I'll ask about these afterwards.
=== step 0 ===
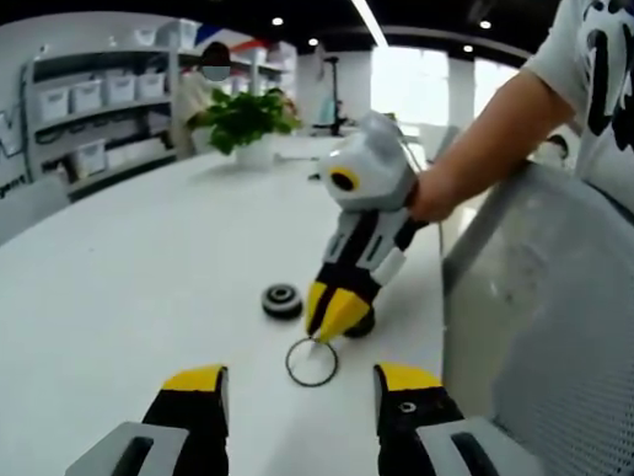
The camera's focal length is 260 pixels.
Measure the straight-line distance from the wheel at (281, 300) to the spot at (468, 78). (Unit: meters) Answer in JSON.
{"value_m": 5.534}

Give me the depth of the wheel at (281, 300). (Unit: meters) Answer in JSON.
{"value_m": 0.258}

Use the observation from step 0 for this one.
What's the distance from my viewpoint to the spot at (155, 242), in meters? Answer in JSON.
{"value_m": 0.406}

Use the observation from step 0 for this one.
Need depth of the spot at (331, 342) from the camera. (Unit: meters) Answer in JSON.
{"value_m": 0.232}

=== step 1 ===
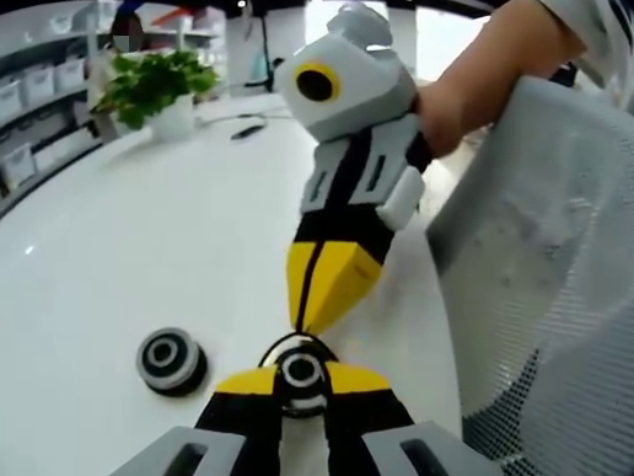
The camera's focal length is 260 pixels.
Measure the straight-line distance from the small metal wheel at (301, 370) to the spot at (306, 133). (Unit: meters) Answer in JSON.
{"value_m": 0.537}

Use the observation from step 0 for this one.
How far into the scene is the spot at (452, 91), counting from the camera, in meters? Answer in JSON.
{"value_m": 3.939}

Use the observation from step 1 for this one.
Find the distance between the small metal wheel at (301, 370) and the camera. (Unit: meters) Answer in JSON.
{"value_m": 0.121}

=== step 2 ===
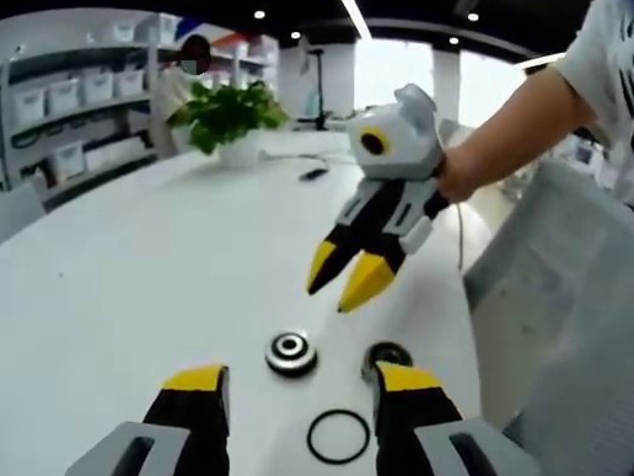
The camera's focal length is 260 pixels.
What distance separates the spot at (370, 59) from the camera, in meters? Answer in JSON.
{"value_m": 4.132}

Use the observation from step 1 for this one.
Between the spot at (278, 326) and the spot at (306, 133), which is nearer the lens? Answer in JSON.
{"value": "spot at (278, 326)"}

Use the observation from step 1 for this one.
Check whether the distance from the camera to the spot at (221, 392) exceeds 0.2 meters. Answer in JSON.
{"value": false}

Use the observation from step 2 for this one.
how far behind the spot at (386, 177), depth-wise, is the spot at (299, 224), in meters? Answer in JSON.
{"value_m": 0.204}

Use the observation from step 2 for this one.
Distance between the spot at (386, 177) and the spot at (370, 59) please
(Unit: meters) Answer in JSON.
{"value_m": 5.253}

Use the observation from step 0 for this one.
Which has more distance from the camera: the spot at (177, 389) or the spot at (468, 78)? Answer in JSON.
{"value": "spot at (468, 78)"}

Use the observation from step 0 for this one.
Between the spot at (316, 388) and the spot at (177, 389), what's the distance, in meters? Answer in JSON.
{"value_m": 0.142}

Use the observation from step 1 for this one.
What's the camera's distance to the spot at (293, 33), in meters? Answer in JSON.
{"value_m": 3.777}

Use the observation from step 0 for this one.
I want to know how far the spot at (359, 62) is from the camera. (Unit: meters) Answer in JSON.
{"value_m": 4.327}

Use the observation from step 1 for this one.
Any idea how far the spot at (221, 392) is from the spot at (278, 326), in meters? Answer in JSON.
{"value_m": 0.090}

